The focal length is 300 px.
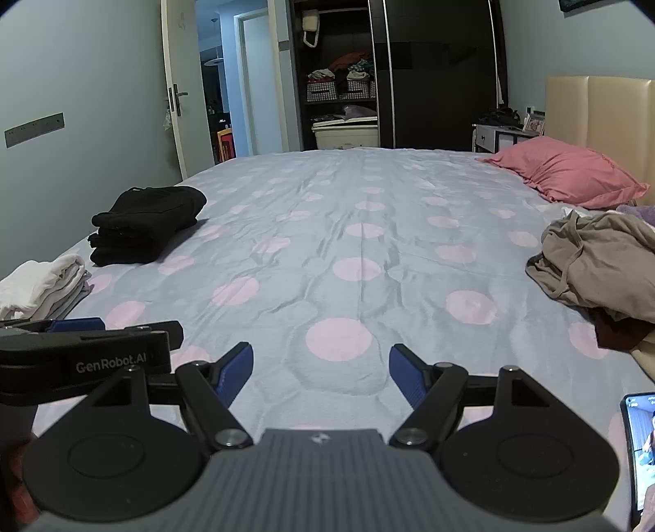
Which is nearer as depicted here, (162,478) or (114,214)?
(162,478)

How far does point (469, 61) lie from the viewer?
1801 mm

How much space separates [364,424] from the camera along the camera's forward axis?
240mm

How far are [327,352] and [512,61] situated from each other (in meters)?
2.658

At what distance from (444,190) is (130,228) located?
2.623 ft

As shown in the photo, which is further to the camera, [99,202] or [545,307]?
[99,202]

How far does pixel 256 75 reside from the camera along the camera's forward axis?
9.997ft

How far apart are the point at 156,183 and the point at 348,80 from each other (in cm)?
177.4

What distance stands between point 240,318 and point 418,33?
2.560m

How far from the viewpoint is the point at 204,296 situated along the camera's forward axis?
1.404 feet

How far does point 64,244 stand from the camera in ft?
4.182

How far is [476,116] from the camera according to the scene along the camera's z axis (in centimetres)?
200.9

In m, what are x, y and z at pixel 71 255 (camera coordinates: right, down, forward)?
(-0.454, -0.038, 0.421)

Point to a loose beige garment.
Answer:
(598, 266)

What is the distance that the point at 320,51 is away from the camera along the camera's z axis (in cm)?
235.1

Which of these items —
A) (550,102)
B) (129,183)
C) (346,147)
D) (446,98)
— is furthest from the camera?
(346,147)

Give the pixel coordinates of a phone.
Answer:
(641,454)

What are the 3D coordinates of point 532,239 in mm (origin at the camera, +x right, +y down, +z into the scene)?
(427, -75, 518)

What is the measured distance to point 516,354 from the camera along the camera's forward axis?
28.4 cm
